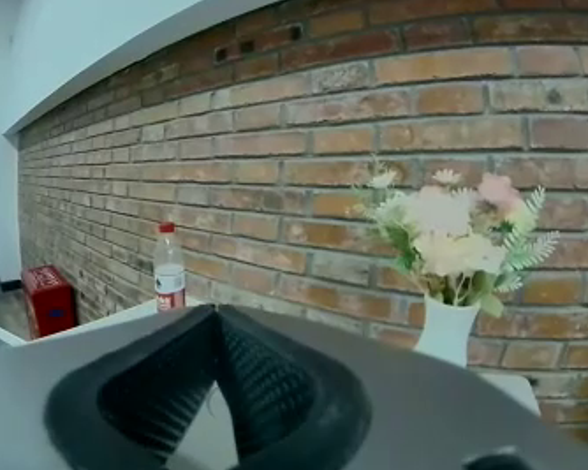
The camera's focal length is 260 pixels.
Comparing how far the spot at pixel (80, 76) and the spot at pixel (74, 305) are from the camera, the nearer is the spot at pixel (80, 76).
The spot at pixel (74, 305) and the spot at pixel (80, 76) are 1.06 m apart.
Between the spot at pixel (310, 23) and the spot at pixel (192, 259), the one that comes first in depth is the spot at pixel (310, 23).
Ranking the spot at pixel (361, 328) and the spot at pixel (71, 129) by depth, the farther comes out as the spot at pixel (71, 129).
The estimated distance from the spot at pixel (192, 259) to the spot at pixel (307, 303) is 0.30 m.
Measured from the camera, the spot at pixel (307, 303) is 0.54 m away.
